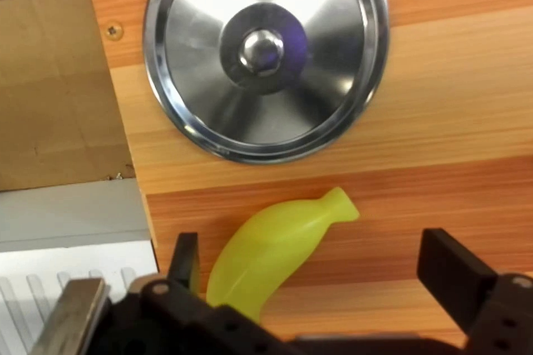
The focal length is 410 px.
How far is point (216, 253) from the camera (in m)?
0.21
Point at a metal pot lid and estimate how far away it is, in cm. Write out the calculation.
Position in the image: (265, 67)
Endpoints: (150, 81), (379, 81)
Size in the image = 379 - 150 = 229 px
Real size ≈ 9.6 cm
Depth = focal length · real size / size in the image = 410 · 9.6 / 229 = 17.2 cm
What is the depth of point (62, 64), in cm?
27.1
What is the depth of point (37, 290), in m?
0.23
